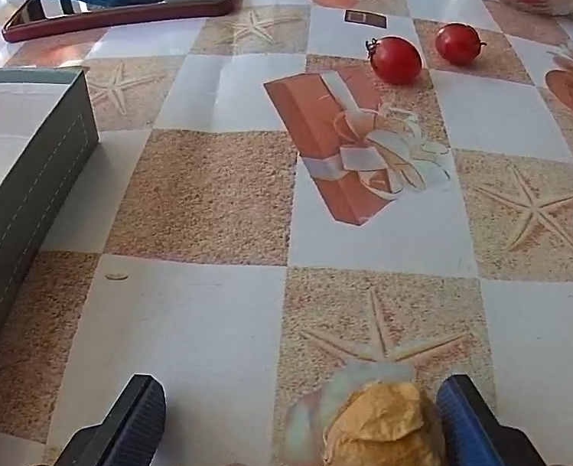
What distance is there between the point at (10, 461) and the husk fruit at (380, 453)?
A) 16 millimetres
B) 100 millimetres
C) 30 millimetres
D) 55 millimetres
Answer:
B
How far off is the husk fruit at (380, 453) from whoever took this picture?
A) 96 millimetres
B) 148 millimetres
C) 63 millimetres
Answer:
A
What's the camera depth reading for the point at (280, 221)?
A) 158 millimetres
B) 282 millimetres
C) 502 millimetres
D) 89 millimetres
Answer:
A
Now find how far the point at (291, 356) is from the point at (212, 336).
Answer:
24 millimetres
